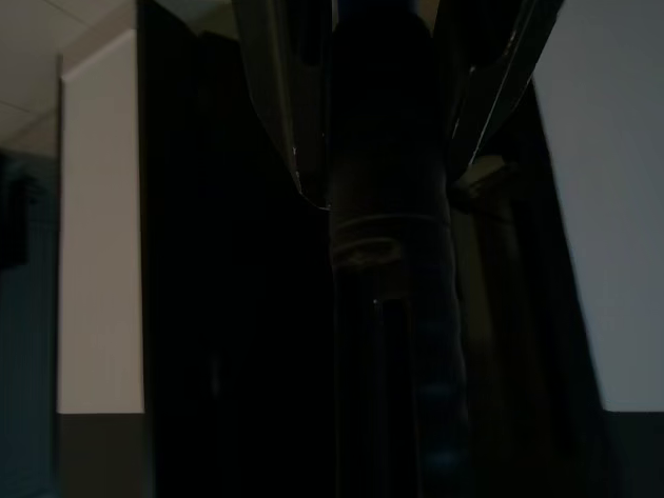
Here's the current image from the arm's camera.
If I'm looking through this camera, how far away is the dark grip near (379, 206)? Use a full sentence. Looking through the camera, the dark grip near (379, 206) is about 6.9 cm away.
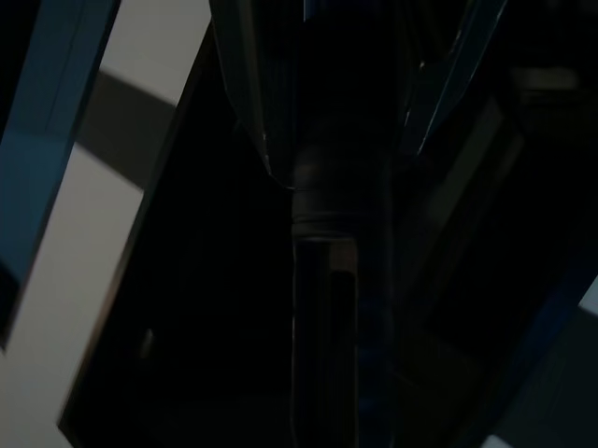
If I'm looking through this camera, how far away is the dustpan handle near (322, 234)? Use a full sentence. Looking through the camera, the dustpan handle near (322, 234) is about 6.6 cm away.
